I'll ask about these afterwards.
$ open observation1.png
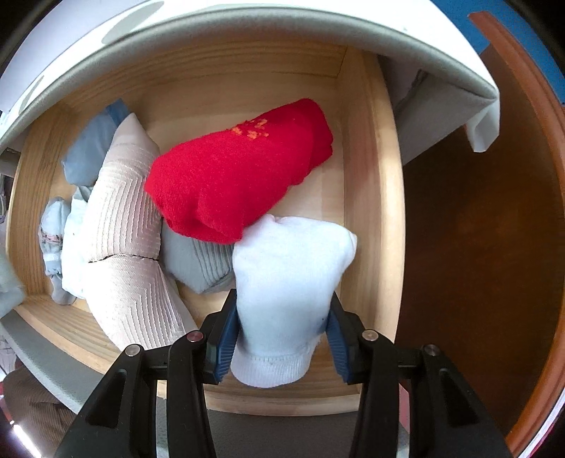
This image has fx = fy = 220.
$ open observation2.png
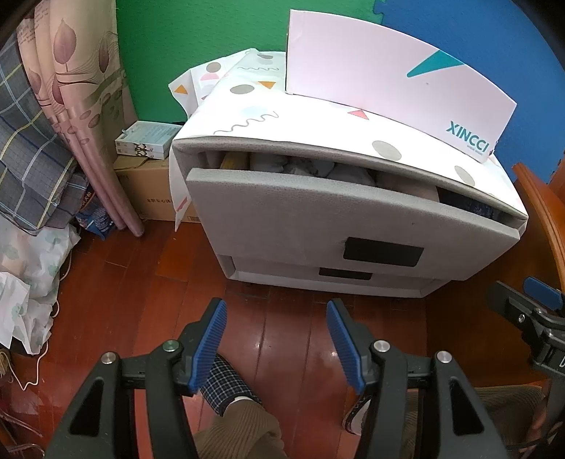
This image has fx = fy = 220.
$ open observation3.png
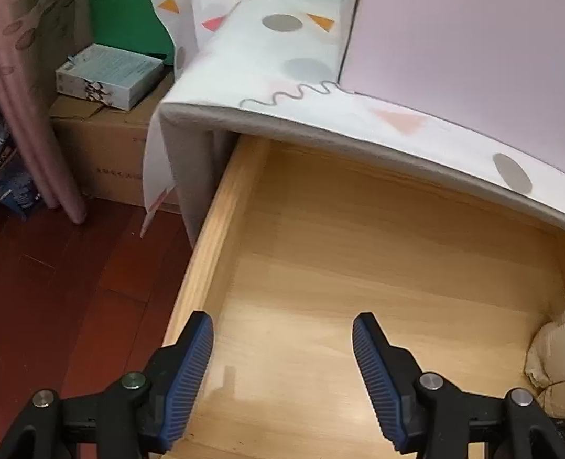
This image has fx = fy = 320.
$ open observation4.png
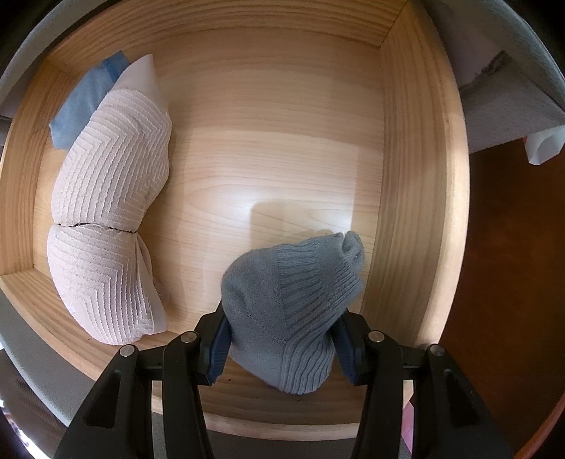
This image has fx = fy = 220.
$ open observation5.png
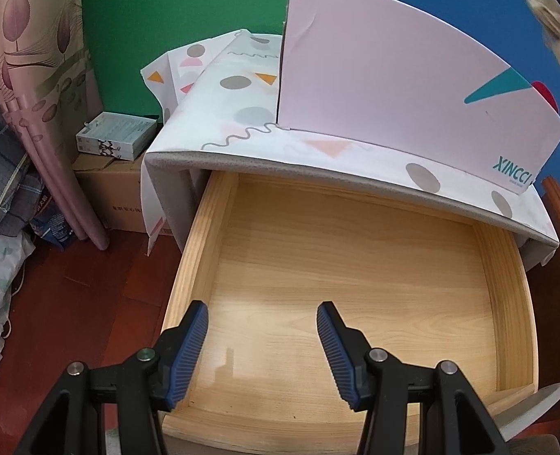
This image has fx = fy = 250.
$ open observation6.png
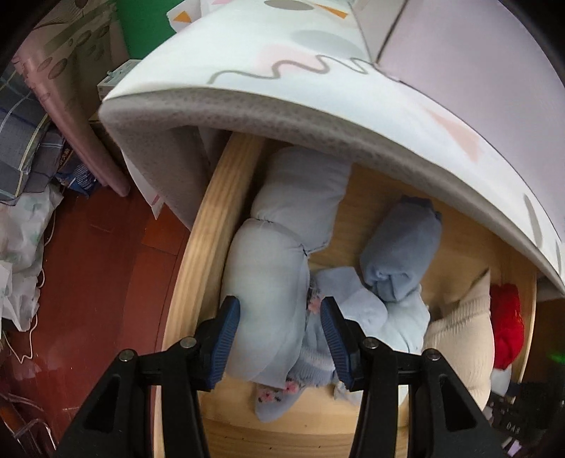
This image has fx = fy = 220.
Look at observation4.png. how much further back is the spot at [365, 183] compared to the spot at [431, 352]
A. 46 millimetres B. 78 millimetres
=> B
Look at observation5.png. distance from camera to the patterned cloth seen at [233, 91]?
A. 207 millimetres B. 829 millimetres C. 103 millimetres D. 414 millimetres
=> A
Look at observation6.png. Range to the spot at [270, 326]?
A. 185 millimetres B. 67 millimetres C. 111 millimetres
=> C
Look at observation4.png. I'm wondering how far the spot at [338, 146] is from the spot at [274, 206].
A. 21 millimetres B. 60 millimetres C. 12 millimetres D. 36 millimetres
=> B
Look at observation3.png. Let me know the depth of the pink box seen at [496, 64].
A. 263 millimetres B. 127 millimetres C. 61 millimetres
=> B
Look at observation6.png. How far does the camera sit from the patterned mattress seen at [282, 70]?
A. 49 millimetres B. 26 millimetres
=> A
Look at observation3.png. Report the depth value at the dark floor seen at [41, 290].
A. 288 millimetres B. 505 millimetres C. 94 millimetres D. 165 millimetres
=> B
